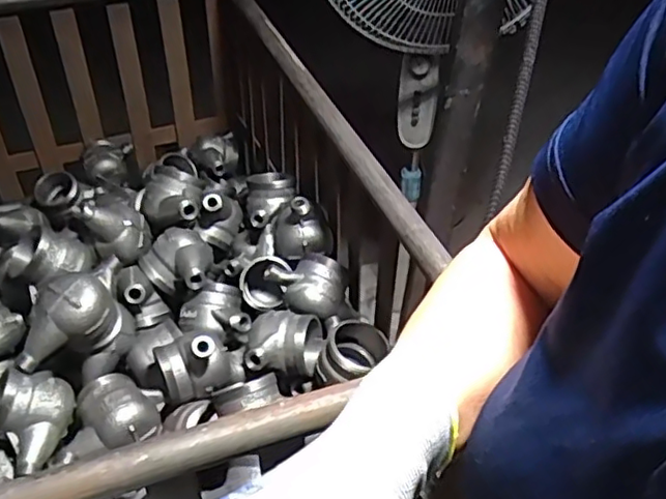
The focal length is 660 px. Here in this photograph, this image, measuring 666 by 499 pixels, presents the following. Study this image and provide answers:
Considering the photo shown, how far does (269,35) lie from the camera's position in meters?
1.113

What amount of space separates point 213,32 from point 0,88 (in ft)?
1.961

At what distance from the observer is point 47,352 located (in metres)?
0.811

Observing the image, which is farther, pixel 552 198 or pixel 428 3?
pixel 428 3

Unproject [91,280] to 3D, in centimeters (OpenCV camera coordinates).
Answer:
(-30.8, 3.9, 84.1)

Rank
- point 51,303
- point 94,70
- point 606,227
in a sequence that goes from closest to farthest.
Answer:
point 606,227, point 51,303, point 94,70

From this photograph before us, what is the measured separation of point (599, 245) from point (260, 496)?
150 millimetres

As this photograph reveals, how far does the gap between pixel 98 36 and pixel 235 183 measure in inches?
15.56

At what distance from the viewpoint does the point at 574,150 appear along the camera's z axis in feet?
1.011

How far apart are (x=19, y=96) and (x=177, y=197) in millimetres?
507

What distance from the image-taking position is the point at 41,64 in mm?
1257

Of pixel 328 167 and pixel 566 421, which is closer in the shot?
pixel 566 421

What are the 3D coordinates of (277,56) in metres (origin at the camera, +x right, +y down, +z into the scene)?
(-0.091, -0.316, 1.075)

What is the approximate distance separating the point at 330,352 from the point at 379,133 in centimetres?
161.1

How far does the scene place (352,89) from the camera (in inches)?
89.13

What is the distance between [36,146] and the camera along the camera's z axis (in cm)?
137.1

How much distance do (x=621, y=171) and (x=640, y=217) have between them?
5.2cm

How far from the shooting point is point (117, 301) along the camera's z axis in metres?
0.902

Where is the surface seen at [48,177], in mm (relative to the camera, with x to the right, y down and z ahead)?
(-570, -144, 1322)

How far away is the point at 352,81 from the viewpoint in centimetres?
223.6

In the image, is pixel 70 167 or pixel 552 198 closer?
pixel 552 198

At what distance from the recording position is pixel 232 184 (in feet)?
4.718

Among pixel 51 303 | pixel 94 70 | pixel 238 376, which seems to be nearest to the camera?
pixel 51 303
